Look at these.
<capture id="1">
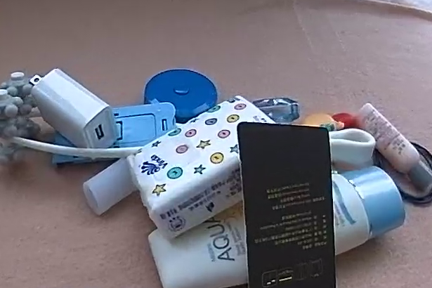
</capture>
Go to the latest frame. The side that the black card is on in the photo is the right.
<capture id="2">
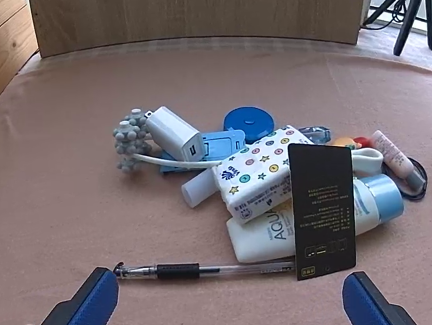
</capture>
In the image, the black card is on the right.
